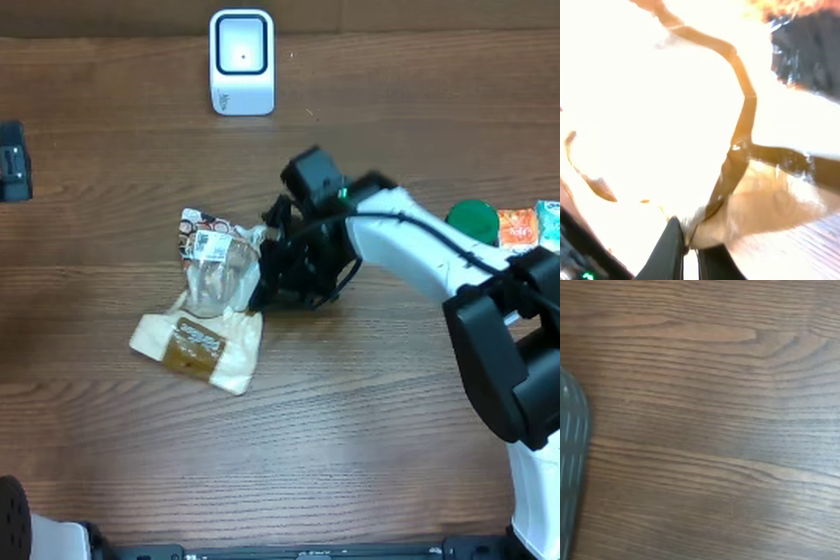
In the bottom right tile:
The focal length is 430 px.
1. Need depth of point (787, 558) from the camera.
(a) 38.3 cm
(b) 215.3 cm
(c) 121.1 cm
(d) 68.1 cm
(a) 38.3 cm
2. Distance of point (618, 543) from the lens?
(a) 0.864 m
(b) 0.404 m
(b) 0.404 m
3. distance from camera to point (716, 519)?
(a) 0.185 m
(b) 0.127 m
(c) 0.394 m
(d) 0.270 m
(c) 0.394 m
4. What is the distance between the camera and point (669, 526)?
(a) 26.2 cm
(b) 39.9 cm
(b) 39.9 cm
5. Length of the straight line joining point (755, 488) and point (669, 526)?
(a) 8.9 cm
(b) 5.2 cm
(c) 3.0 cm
(a) 8.9 cm
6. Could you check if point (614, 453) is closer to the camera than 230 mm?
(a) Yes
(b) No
(b) No
